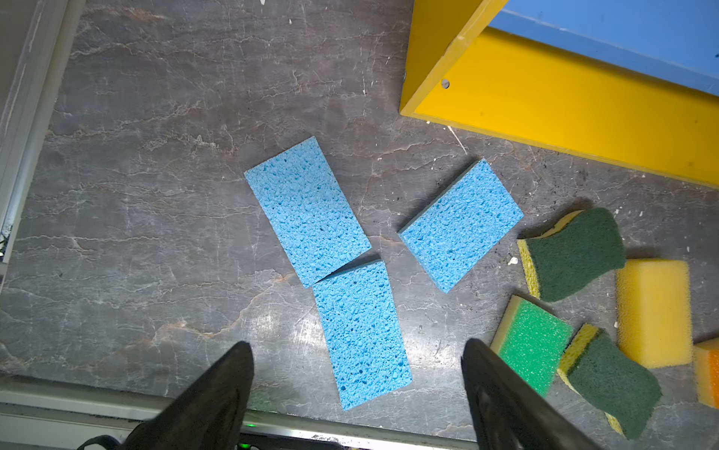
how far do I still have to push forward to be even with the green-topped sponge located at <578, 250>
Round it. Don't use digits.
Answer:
Seventeen centimetres.
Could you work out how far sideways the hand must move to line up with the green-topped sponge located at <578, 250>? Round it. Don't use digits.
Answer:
Right: twenty-four centimetres.
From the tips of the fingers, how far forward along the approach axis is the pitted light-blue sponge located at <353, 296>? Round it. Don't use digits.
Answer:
Thirteen centimetres.
